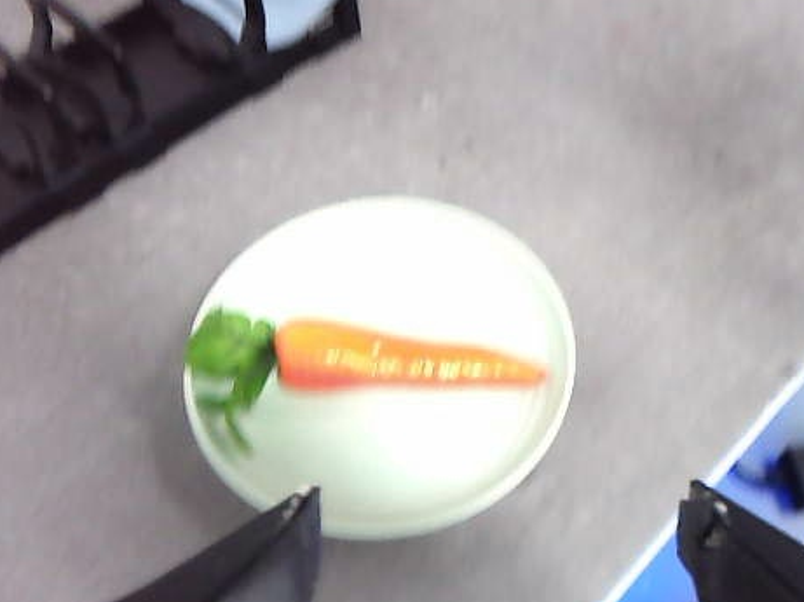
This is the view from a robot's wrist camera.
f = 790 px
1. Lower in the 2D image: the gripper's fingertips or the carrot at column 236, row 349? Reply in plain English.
The gripper's fingertips are lower in the 2D image.
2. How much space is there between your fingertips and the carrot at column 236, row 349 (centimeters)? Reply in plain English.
About 30.6 centimeters.
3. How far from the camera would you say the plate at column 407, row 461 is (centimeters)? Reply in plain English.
Its depth is about 40.6 centimeters.
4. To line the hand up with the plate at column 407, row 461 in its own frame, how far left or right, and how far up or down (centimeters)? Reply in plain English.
It's 4.9 centimeters left and 12.4 centimeters down.
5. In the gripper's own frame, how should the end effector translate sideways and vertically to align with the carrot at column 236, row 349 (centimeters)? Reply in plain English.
You'd move 13.6 centimeters left and 7.0 centimeters down.
